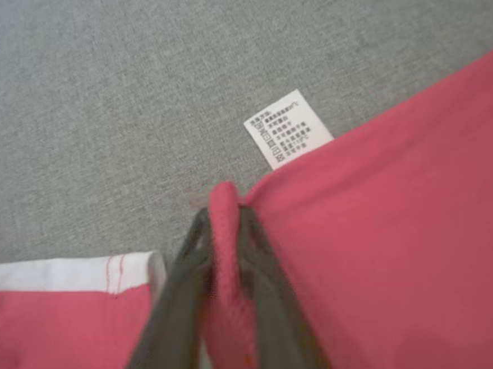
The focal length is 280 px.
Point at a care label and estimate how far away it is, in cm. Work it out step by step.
Pixel: (286, 128)
Endpoints: (259, 148), (315, 113)
Span in pixels = √((315 - 259)² + (148 - 113)²) = 66 px
Real span ≈ 2.6 cm
Distance from the camera = focal length · real span / span in pixels = 280 · 2.6 / 66 = 11.0 cm
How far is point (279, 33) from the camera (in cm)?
11.9
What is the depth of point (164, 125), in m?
0.119
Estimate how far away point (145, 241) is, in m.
0.109
